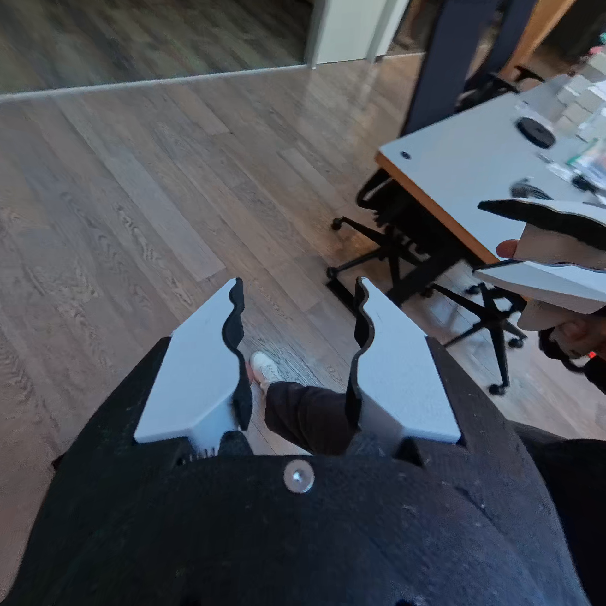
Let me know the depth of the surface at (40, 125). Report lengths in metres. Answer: Roughly 1.381 metres from the viewpoint.
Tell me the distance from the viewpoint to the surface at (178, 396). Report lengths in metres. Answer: 0.070 metres.
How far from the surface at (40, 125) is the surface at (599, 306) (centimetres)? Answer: The distance is about 223.7 centimetres.
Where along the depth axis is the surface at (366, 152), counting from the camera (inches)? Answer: The camera is 83.1 inches from the surface at (366, 152).
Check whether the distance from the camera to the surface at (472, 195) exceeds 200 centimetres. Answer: no
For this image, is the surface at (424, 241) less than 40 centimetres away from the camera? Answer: no
